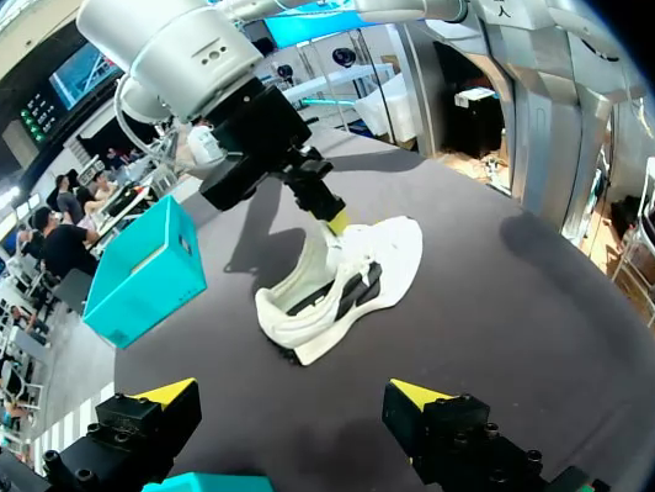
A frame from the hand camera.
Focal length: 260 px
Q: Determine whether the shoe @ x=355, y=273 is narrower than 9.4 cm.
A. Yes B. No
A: B.
